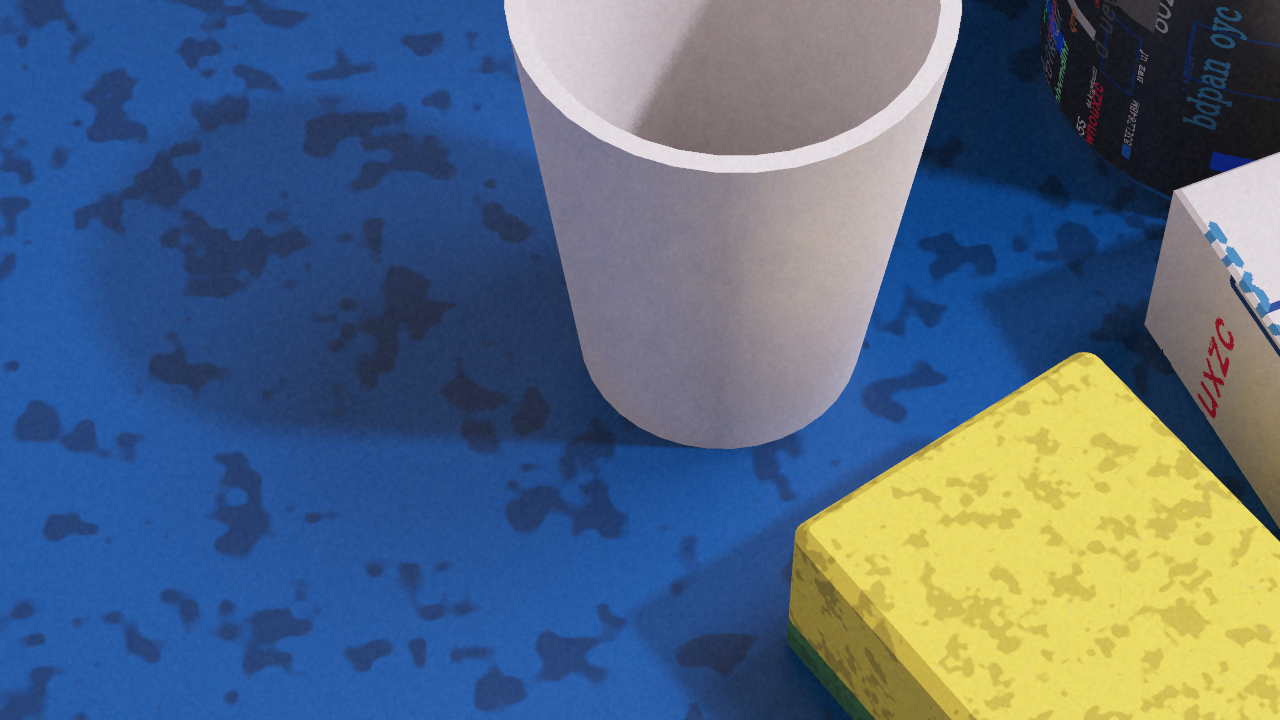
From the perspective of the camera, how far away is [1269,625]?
0.464 meters

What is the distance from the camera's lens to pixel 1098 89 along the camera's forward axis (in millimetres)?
538

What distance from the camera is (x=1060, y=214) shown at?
54.7cm

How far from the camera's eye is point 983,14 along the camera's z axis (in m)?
0.573

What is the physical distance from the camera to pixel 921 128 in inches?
18.30

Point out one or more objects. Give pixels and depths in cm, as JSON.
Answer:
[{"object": "cup", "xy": [727, 244], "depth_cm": 46.4}]

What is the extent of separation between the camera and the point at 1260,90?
51.5 cm

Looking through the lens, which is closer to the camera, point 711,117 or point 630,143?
point 630,143

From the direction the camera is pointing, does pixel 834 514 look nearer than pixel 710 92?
Yes

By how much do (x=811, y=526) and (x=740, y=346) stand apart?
0.106 feet

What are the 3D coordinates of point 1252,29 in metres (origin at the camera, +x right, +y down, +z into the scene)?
(0.094, -0.051, 0.504)

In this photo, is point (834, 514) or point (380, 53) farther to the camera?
point (380, 53)

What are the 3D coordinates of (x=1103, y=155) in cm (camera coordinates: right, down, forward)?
(7.8, -3.4, 54.7)

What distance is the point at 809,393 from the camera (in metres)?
0.512

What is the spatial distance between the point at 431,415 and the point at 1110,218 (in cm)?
11.9

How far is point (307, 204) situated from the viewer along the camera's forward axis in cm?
54.8

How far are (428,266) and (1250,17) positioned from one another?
0.457 feet

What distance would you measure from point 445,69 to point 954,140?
89mm
